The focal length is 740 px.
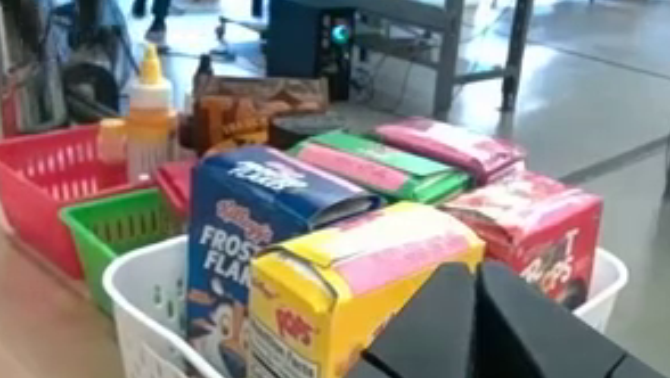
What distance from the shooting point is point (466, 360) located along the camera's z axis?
0.073 meters

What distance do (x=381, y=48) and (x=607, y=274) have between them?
2.565 meters

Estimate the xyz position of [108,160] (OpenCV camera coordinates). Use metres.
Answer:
(-0.153, -0.020, 0.526)

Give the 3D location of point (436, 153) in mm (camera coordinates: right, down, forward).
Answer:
(46, -16, 329)

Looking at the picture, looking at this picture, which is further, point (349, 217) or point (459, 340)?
point (349, 217)

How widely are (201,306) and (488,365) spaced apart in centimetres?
23.0

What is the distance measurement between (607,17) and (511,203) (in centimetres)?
408.2

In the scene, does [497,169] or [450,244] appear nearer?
[450,244]

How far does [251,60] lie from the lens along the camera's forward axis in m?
3.107

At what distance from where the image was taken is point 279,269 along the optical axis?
22.8 centimetres

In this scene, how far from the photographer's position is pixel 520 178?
308mm

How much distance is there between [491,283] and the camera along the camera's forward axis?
9.4cm

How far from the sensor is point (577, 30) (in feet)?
13.079

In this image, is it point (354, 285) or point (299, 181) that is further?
point (299, 181)

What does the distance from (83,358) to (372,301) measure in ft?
0.726

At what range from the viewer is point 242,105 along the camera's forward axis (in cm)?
43.5

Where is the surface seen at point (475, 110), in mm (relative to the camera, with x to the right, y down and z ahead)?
(540, -300, 2782)

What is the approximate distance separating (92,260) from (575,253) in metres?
0.255

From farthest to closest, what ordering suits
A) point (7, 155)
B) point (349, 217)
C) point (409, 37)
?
point (409, 37), point (7, 155), point (349, 217)

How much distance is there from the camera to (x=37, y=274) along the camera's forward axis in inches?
18.25

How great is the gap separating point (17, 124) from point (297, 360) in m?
0.445

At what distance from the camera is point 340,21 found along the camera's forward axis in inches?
108.65

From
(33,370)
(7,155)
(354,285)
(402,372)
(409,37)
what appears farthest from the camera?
(409,37)
